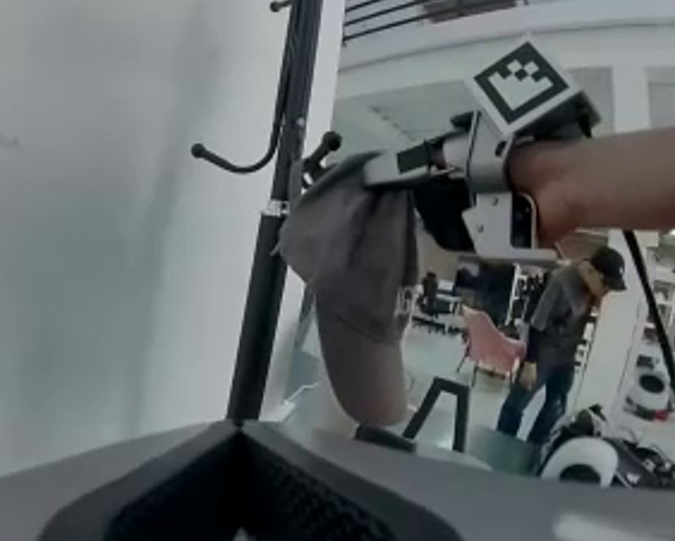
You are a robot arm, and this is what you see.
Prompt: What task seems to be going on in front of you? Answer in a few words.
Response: Handling a cap at a coat rack

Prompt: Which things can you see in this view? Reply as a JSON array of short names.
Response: ["grey cap", "black coat rack", "gripper device with a square marker", "forearm", "person in a dark cap", "pink chair", "white wall", "railing"]

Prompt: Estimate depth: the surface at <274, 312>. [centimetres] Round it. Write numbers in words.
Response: Fifty centimetres

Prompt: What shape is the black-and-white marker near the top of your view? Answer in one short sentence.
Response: The marker is square, tilted at an angle.

